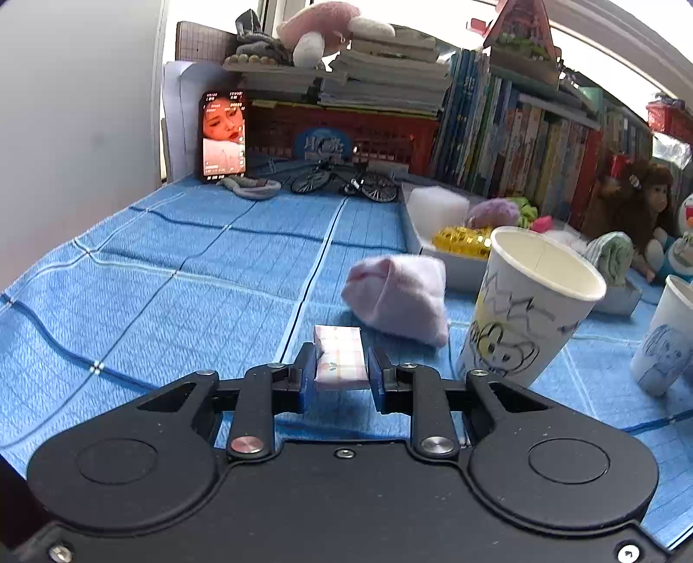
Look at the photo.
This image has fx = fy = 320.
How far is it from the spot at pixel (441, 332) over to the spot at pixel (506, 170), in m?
Looks like 0.502 m.
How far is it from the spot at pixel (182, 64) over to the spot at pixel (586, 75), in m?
Looks like 0.803 m.
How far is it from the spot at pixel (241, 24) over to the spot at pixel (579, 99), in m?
Looks like 0.693 m.
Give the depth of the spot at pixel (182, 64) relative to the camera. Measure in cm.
Somewhere near 37.6 cm.
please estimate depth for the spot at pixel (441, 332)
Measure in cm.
Somewhere near 20.2 cm.
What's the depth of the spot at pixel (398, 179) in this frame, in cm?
53.9 cm, roughly.
